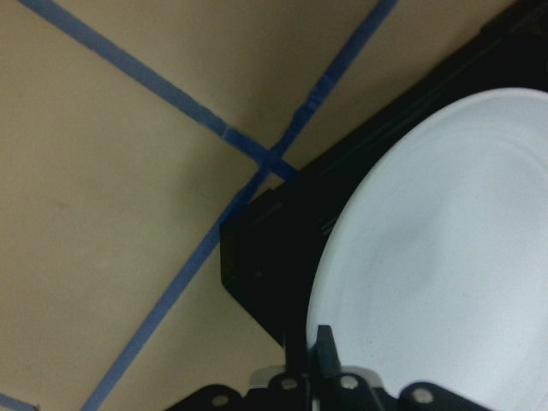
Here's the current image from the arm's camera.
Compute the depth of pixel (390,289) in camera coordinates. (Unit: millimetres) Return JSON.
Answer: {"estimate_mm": 196}
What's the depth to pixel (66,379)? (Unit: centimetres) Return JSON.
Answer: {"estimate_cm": 26.1}
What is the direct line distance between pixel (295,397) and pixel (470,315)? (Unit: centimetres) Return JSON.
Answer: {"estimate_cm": 14.8}
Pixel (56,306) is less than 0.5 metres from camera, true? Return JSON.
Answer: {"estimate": true}
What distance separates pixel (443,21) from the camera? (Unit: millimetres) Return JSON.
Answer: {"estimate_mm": 219}
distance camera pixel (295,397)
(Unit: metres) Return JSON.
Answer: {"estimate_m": 0.107}
